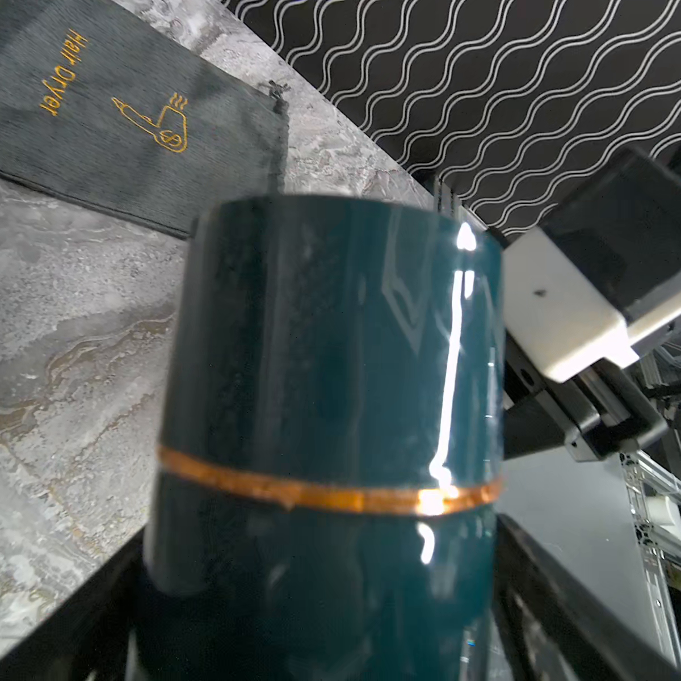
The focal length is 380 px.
Q1. Along the gripper's axis, how far is the dark grey bag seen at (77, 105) ahead of the jaws?
A: 27.9cm
B: 90.2cm
C: 50.2cm
D: 15.5cm
A1. A

Q2. How far do you have to raise or lower the gripper, in its own frame, to point straight at the dark grey bag?
A: 9.5cm down
B: 9.5cm up
A2. B

Q3. quick check: the dark grey bag left or right of the tool tip
A: left
B: right
A3. A

